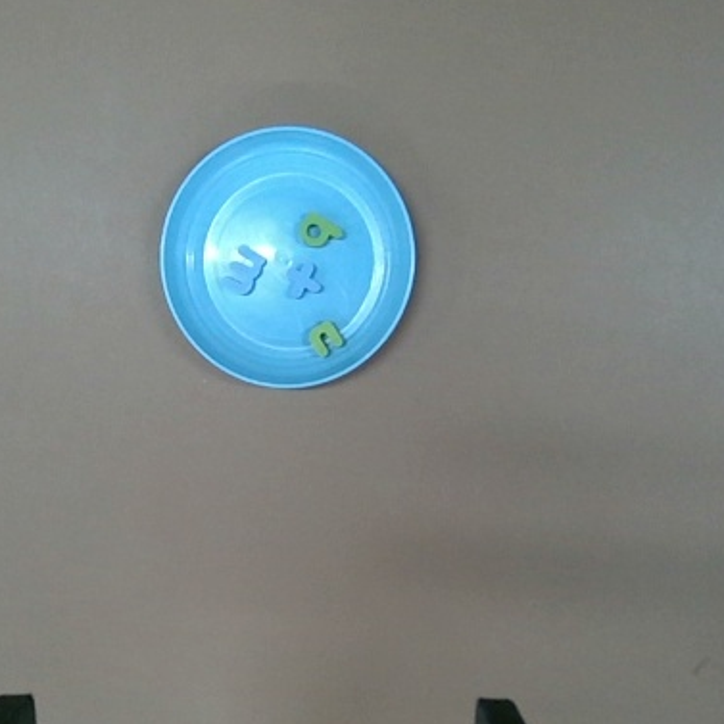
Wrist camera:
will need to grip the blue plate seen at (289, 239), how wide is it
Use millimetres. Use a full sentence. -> The blue plate seen at (289, 239) measures 198 mm across.
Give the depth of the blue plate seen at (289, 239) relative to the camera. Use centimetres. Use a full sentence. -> Relative to the camera, the blue plate seen at (289, 239) sits at a depth of 59.4 cm.
